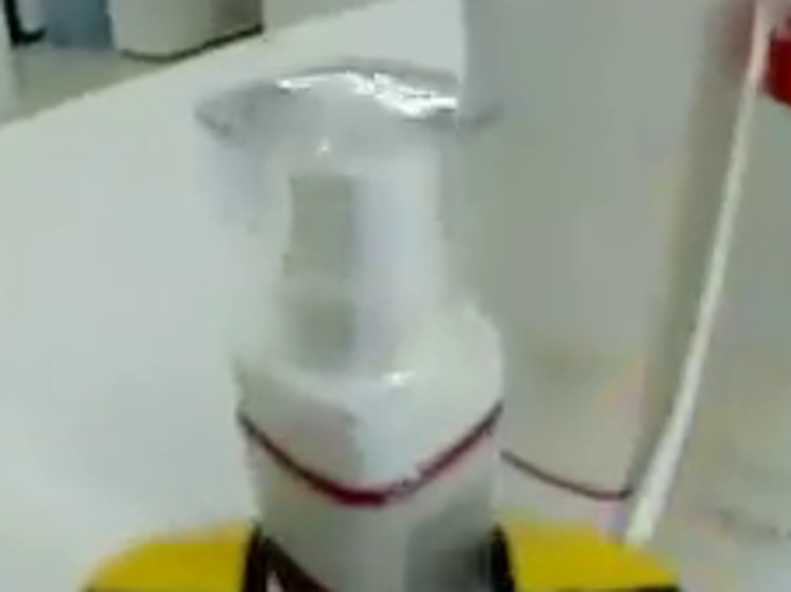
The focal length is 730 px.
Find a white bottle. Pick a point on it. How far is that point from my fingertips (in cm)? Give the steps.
Where the fingertips would meet: pixel (440, 498), depth ≈ 12.8 cm
White bottle: pixel (369, 362), depth ≈ 8.0 cm
Forward = object depth − fingertip depth = 8.0 − 12.8 = -4.8 cm
Right of the fingertips ≈ -1.2 cm
Down from the fingertips ≈ -3.7 cm
Distance = √(forward² + right² + down²) = √((-4.8)² + (-1.2)² + (-3.7)²) = 6.2 cm
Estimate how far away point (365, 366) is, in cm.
8.0
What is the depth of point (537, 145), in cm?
11.4
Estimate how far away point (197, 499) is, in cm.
17.3
